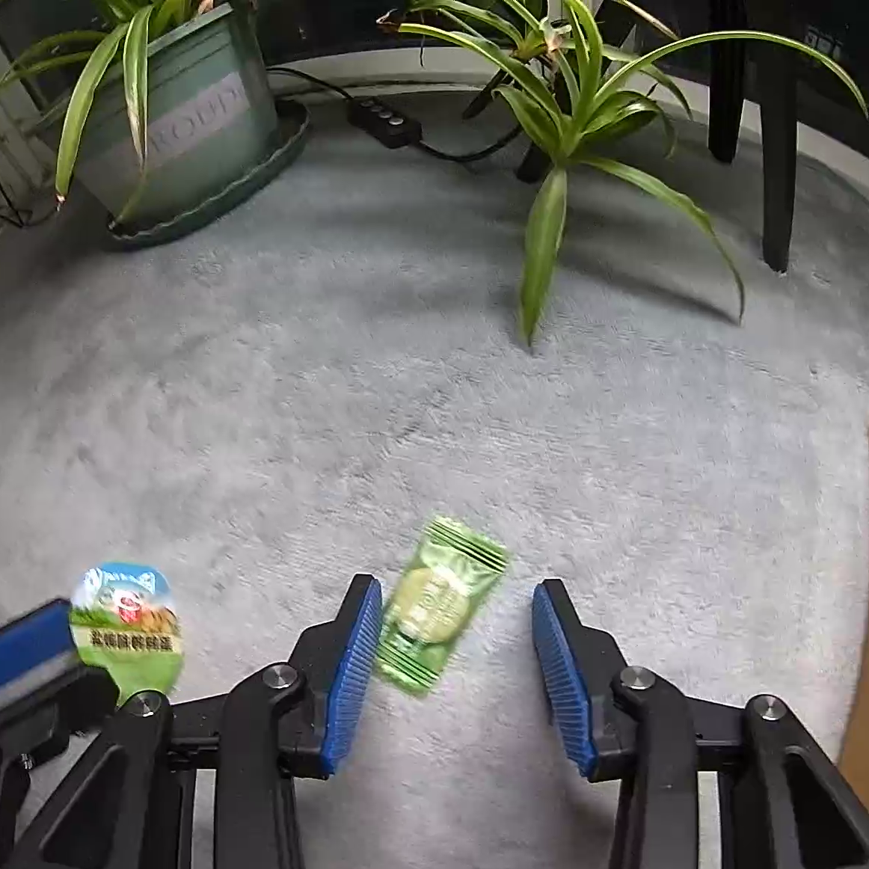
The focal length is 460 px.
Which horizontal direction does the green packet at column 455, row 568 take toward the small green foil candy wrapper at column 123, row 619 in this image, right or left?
left
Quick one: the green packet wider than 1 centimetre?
yes
